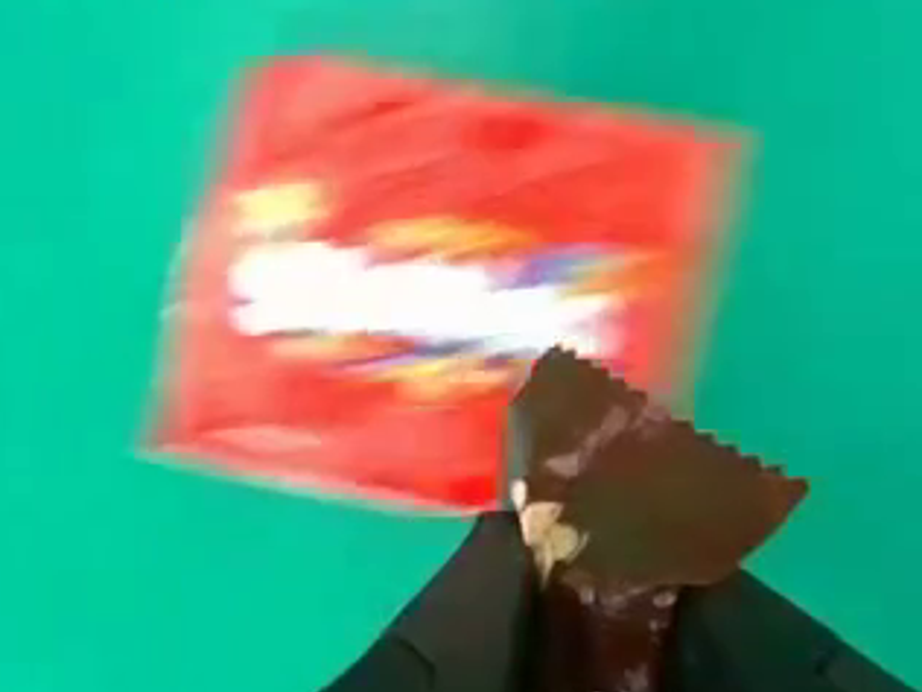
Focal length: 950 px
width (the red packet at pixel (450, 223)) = 9.1 centimeters
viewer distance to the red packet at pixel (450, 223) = 16.1 centimeters
